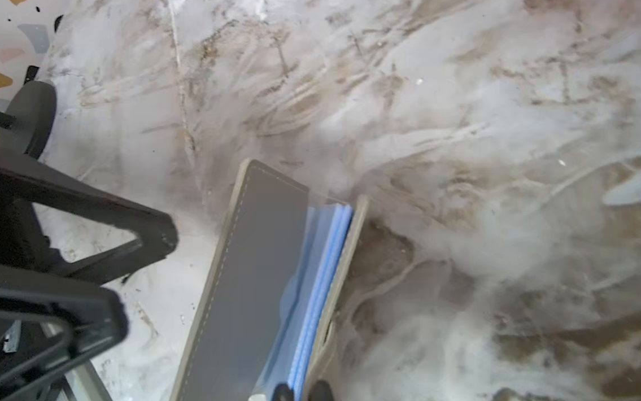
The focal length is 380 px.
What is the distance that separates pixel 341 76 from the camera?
228 mm

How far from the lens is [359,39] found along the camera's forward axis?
22.7 centimetres

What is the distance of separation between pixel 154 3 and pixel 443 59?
0.999 feet

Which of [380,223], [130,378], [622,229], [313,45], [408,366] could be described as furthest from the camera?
[130,378]

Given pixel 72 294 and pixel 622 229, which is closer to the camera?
pixel 72 294

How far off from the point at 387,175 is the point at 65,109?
15.71 inches

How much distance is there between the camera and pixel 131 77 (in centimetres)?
35.4

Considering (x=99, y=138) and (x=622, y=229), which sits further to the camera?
(x=99, y=138)

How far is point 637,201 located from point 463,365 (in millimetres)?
88

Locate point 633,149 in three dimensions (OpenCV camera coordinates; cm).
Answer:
(12.0, -1.8, 15.1)

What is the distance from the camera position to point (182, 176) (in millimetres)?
284

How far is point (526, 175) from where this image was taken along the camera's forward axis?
16.7 centimetres

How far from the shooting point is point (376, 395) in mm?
179

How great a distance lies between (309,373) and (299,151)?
5.71 inches

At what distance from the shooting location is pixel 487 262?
0.550 ft

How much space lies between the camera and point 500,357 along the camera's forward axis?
0.158 metres

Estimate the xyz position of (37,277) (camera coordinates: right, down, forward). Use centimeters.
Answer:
(-7.4, 1.9, 9.7)

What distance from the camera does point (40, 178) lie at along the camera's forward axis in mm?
138

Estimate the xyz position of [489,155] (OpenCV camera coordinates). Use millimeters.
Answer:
(77, -19, 176)

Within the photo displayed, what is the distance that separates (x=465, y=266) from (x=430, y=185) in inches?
1.53

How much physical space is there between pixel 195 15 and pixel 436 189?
0.852 ft

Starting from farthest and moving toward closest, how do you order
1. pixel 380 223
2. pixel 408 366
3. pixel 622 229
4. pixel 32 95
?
pixel 32 95, pixel 380 223, pixel 408 366, pixel 622 229

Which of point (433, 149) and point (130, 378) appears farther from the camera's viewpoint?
point (130, 378)
